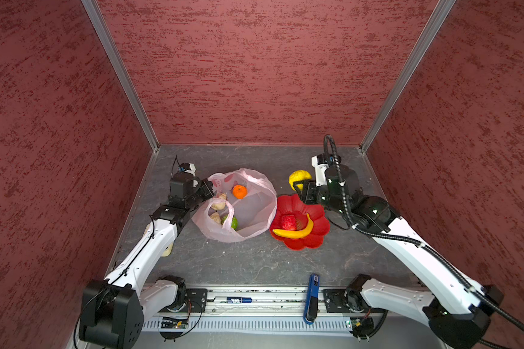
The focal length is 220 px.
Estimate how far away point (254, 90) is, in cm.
100.1
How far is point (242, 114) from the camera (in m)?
1.104
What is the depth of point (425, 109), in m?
0.849
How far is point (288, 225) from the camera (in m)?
0.880
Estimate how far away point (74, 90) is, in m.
0.696
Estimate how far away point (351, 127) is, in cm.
118.3
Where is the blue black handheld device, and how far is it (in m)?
(313, 296), 0.734 m
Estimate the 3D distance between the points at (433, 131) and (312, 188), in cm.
57.3
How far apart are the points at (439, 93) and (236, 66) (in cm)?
76.8
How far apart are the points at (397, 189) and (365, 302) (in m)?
0.584
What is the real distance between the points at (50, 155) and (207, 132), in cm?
69.3
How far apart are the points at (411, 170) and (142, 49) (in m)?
1.209
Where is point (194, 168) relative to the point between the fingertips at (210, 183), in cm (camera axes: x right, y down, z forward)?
-4.6, -5.6, -7.3
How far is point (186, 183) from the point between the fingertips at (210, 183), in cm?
21.7
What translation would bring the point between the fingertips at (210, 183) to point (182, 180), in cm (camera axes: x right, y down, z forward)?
-3.9, -2.5, -22.3
